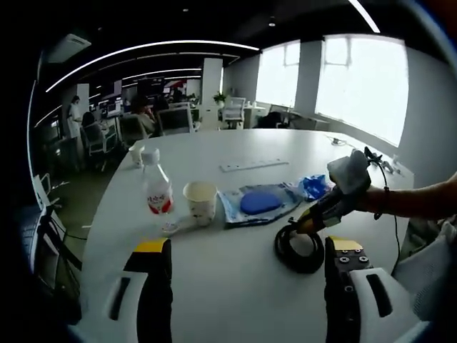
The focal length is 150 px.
### Taking the bottle as the fixed target, in which direction, right or left, must the white power strip travel within the frame?
left

### If the robot picked up the paper cup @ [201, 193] and carried it to the white power strip, would that object end up farther from the camera or closer to it than where it started?
farther

### Express, in the camera's frame, the shift needed to bring the bottle @ [156, 181] to the location of the paper cup @ [201, 193]: left/right, up/down, forward/back. [centimeters] Positive means right and up and forward.
[5.2, -2.7, 9.6]

